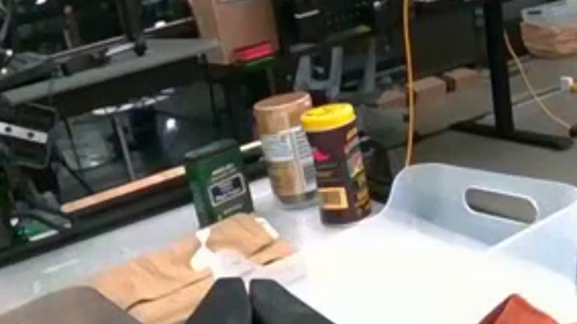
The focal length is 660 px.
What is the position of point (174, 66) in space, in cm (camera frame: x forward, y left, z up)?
(112.2, 19.7, 16.3)

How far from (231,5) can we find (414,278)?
6.799 ft

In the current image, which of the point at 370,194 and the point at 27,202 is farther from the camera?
the point at 27,202

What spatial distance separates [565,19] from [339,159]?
4.45 m

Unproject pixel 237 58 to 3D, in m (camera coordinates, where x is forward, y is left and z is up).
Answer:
(2.498, 0.198, 0.387)

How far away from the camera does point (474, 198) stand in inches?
23.18

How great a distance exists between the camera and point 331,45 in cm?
253.1

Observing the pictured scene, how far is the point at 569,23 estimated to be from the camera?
181.63 inches

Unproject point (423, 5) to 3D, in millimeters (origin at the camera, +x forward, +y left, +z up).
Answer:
(2753, -518, 618)

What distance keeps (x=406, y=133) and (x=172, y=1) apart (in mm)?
1439

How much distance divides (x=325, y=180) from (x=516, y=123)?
323.8cm

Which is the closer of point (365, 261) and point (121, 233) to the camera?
point (365, 261)

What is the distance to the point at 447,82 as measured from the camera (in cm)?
446.9

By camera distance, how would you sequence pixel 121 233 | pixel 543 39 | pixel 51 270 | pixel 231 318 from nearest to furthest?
pixel 231 318 < pixel 51 270 < pixel 121 233 < pixel 543 39

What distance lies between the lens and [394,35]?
284.3 cm

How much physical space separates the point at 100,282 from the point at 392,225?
10.68 inches

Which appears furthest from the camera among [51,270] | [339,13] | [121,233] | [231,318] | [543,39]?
[543,39]

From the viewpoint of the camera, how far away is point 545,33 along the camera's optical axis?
463.8 cm

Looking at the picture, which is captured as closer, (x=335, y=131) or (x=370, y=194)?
(x=335, y=131)

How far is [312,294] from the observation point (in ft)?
1.70

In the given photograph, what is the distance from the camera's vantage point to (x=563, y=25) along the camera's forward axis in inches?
181.56

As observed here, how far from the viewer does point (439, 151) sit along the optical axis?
11.534 ft

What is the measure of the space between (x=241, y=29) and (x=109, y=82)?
56.85 inches
